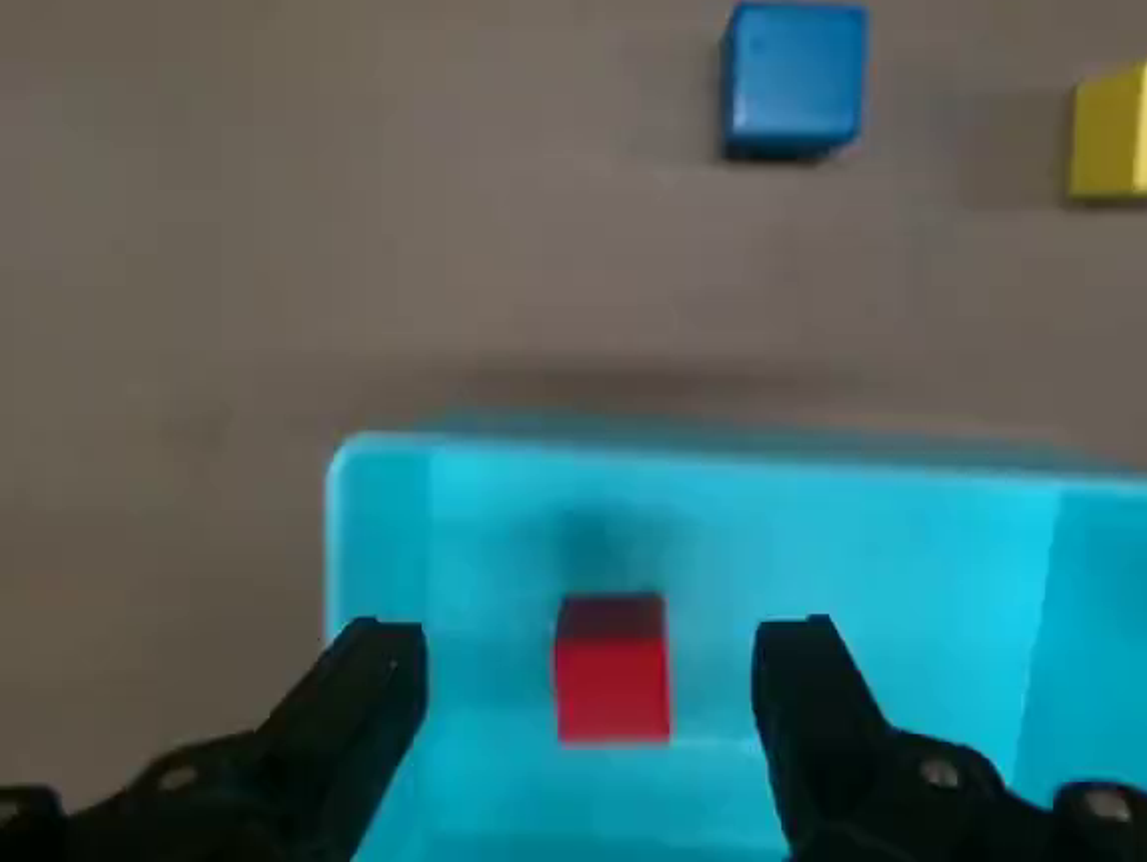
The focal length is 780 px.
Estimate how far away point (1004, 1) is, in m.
0.33
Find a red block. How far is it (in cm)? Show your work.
Position in the image: (608, 665)
Edges: (608, 595), (613, 745)
Size in the image = √((613 - 608)² + (745 - 595)²) = 150 px
True size ≈ 6.4 cm
Distance from the camera = focal length · true size / size in the image = 780 · 6.4 / 150 = 33.3 cm
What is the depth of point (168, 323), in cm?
34.5
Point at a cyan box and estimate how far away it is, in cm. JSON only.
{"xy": [1118, 541], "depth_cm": 32.9}
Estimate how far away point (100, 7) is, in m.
0.32
